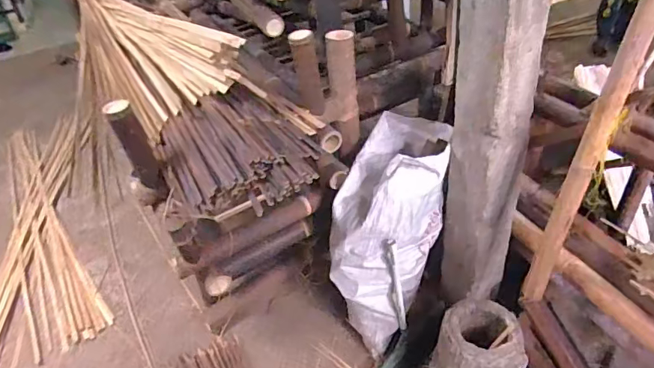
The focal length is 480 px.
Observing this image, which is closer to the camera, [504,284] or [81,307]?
[504,284]

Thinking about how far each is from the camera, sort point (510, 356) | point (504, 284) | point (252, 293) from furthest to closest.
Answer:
point (252, 293)
point (504, 284)
point (510, 356)

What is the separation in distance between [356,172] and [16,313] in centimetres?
152.1

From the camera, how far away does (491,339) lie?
1370 millimetres

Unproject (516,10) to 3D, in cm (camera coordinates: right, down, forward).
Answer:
(40.4, -37.0, 102.5)

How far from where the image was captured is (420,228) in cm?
149.3

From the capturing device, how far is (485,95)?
3.927 ft

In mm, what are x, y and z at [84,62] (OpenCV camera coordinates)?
(-950, -475, 1900)

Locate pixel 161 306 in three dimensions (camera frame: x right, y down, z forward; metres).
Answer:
(-0.667, 0.492, 1.947)

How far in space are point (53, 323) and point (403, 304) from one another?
1.400 meters

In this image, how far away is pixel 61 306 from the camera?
199.5 cm

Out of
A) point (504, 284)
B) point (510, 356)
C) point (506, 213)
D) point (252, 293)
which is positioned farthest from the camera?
point (252, 293)

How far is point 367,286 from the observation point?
155.4 cm

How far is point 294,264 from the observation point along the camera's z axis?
1951 mm

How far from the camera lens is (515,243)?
1556mm

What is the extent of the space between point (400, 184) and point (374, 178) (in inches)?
8.50

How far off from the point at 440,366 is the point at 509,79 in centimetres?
82.4

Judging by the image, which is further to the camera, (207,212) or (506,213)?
(506,213)

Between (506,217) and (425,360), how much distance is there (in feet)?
1.817

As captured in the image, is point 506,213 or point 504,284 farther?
point 504,284

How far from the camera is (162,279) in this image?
6.752 feet

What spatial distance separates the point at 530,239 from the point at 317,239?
2.655 feet

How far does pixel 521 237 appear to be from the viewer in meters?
1.520
